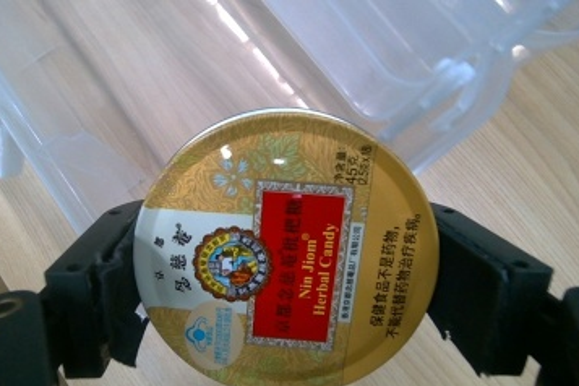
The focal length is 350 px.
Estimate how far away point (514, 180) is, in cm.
23.9
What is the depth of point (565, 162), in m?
0.241
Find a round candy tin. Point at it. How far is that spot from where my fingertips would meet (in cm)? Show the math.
Where the fingertips would meet: pixel (273, 215), depth ≈ 11.2 cm
Round candy tin: pixel (286, 244), depth ≈ 6.8 cm
Ahead = object depth - fingertip depth = 6.8 - 11.2 = -4.4 cm
Right of the fingertips ≈ -0.1 cm
Down from the fingertips ≈ 0.3 cm
Total distance = √(ahead² + right² + down²) = √((-4.4)² + (-0.1)² + 0.3²) = 4.4 cm
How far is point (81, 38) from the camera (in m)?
0.260
